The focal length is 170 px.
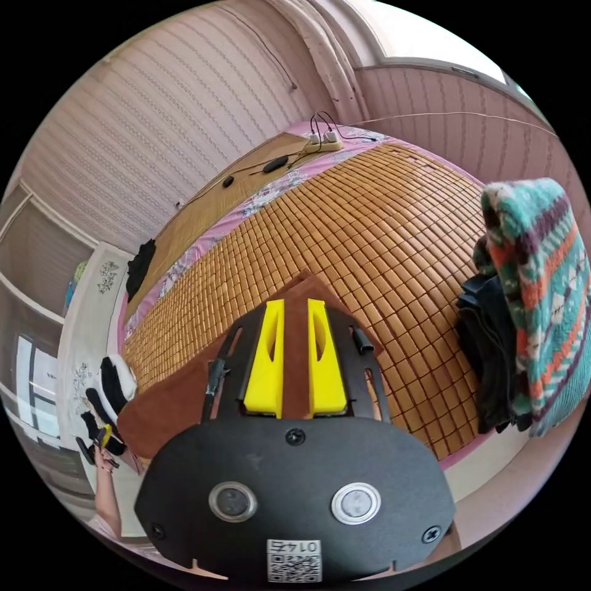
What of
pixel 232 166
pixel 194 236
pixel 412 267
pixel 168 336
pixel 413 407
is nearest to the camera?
pixel 413 407

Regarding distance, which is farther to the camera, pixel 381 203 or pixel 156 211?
pixel 156 211

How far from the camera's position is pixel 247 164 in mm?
996

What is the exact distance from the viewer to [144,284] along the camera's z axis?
1.060 metres

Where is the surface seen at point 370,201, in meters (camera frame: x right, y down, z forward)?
(0.214, -0.284, 0.417)

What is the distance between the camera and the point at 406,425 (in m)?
0.212

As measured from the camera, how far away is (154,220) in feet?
4.393

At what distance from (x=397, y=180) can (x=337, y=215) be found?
0.809 feet

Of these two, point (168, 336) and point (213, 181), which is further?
point (213, 181)

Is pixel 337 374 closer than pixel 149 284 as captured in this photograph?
Yes

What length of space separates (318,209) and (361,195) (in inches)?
5.43

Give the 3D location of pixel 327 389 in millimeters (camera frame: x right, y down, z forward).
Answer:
(13, 35, 64)

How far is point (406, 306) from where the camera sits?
0.288 metres

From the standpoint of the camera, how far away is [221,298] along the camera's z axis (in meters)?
0.526

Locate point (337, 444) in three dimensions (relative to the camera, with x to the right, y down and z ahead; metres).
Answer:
(0.013, 0.043, 0.041)

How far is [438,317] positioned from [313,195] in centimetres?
52.1

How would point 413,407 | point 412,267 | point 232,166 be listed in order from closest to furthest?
point 413,407 → point 412,267 → point 232,166

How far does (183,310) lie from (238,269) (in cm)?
31.1

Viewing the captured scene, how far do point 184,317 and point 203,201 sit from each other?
99.0 centimetres

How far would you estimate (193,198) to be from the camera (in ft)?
4.155

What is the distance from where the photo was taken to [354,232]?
400 mm

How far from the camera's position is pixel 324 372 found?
0.070 m

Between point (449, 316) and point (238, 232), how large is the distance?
712 millimetres
